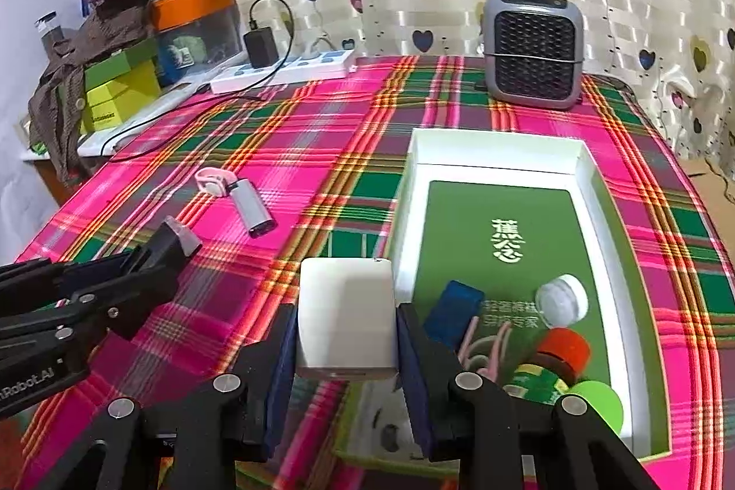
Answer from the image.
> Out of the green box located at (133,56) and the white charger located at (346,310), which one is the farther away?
The green box
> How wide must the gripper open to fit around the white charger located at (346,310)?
~31 millimeters
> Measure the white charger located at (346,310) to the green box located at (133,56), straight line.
~712 millimeters
